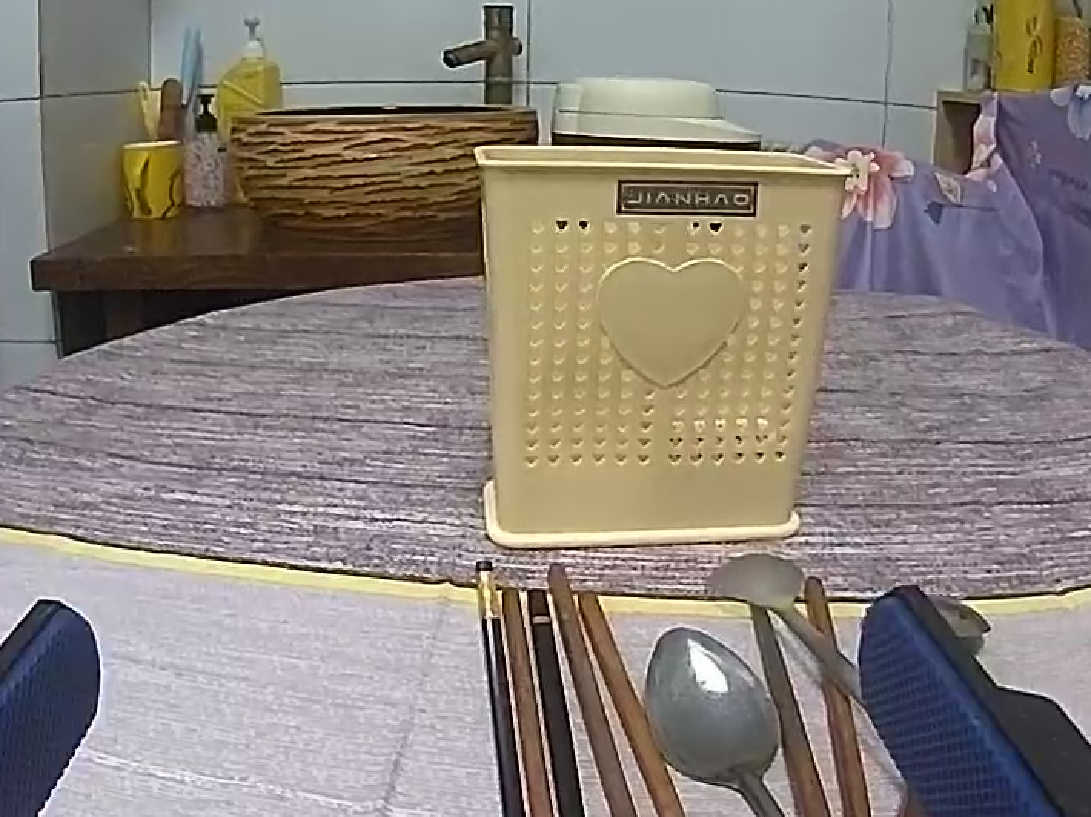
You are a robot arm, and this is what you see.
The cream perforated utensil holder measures 13.0 centimeters across.
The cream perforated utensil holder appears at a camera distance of 34.3 centimeters.
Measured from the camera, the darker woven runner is 44.5 centimeters away.
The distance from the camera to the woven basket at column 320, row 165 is 101.1 centimeters.
